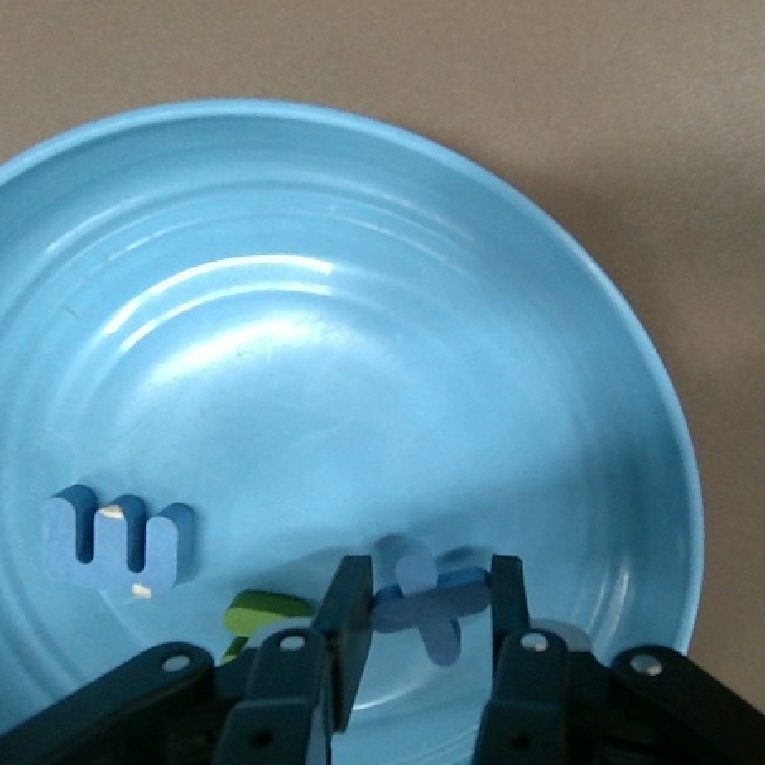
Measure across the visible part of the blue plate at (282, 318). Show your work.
Actual size ~ 12.3 cm
Edge pixels: (242, 101), (314, 598)
Size in pixels = sqrt((314 - 242)**2 + (598 - 101)**2) = 502 px
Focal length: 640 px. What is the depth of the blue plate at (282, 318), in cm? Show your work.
Distance from the camera = focal length * actual size / size in pixels = 640 * 12.3 / 502 = 15.7 cm
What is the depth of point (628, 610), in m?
0.159
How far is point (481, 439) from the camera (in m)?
0.163
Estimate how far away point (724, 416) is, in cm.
16.5
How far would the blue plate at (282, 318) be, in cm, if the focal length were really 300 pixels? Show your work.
Distance from the camera = focal length * actual size / size in pixels = 300 * 12.3 / 502 = 7.4 cm
